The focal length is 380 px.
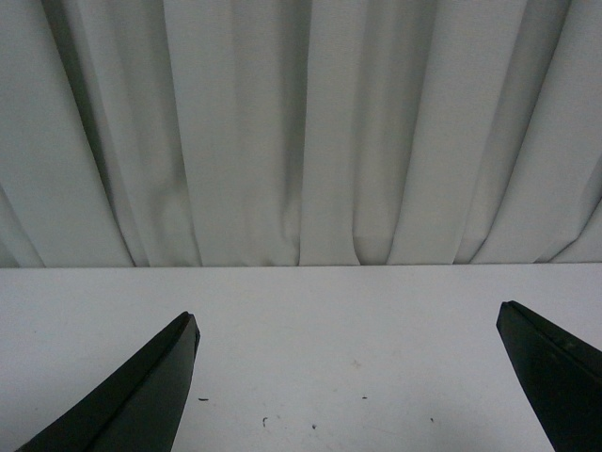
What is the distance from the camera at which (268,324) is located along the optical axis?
46.2 cm

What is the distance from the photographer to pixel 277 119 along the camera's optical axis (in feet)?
1.387

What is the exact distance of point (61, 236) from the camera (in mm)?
518

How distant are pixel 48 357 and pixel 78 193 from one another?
199mm

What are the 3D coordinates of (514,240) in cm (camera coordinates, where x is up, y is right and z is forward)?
(-1.4, 30.0, 52.3)

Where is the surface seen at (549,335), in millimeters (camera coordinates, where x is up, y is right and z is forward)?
(-22, 53, 79)

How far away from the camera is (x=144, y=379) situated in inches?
3.03

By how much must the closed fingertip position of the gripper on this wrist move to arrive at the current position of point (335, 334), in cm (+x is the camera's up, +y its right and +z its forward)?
(-10.2, 3.3, 34.7)

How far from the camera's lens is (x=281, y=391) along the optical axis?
1.251ft

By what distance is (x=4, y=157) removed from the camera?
17.50 inches

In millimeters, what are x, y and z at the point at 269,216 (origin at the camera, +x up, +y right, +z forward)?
(19, -42, 496)

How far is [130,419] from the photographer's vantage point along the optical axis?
0.239ft

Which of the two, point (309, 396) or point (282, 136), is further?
point (282, 136)

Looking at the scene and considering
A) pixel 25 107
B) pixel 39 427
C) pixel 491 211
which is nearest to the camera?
pixel 39 427

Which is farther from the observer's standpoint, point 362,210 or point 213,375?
point 362,210

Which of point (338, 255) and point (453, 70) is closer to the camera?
point (453, 70)

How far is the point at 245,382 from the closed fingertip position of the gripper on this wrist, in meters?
0.328

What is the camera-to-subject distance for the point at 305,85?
0.412 meters

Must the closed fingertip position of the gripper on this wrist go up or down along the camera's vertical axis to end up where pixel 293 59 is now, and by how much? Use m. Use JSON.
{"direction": "up", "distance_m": 0.204}

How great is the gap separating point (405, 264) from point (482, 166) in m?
0.176

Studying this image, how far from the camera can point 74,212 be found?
1.619 ft

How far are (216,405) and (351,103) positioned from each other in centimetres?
34.3

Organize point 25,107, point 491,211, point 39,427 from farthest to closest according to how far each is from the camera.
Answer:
point 491,211, point 25,107, point 39,427

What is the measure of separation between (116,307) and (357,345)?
1.028 ft

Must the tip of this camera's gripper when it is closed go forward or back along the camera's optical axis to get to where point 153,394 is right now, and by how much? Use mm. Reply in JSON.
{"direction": "back", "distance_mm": 20}

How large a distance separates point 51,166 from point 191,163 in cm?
17.7

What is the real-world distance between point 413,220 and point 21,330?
0.511 meters
